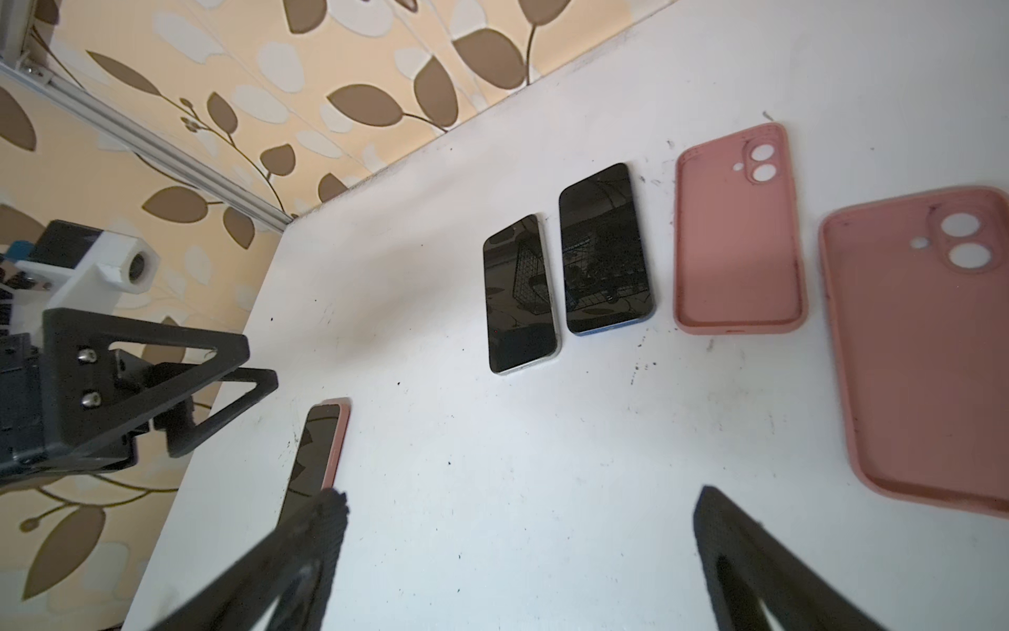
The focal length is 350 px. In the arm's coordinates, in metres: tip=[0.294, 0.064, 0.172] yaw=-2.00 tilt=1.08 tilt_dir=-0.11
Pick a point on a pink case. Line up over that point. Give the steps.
Pink case: at (741, 277)
Where the gripper would land: (650, 518)
Gap right in the image: about 0.086 m
Gap up in the image: about 0.131 m
Image right, in the arm's axes = (cos(yaw), sin(yaw)) = (cos(-2.00), sin(-2.00)) = (-0.416, -0.909)
Image up, in the arm's axes = (-sin(yaw), cos(yaw)) = (0.909, -0.416)
Move = gap right * image right + gap up * image up = 0.086 * (-0.416, -0.909) + 0.131 * (0.909, -0.416) = (0.083, -0.133) m
Goal = tip + move = (0.294, 0.064) + (0.083, -0.133) = (0.377, -0.069) m
Length of the move = sqrt(0.083^2 + (-0.133)^2) = 0.157 m
Lined up already (within 0.02 m)? 0.157 >= 0.02, so no
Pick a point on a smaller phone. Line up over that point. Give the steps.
Smaller phone: at (317, 458)
Where the gripper would land: (650, 518)
Gap right in the image: about -0.355 m
Gap up in the image: about 0.061 m
Image right, in the arm's axes = (cos(yaw), sin(yaw)) = (cos(-2.00), sin(-2.00)) = (-0.416, -0.909)
Image up, in the arm's axes = (-sin(yaw), cos(yaw)) = (0.909, -0.416)
Move = gap right * image right + gap up * image up = -0.355 * (-0.416, -0.909) + 0.061 * (0.909, -0.416) = (0.203, 0.297) m
Goal = tip + move = (0.294, 0.064) + (0.203, 0.297) = (0.497, 0.361) m
Length of the move = sqrt(0.203^2 + 0.297^2) = 0.360 m
Lined up already (within 0.02 m)? 0.360 >= 0.02, so no
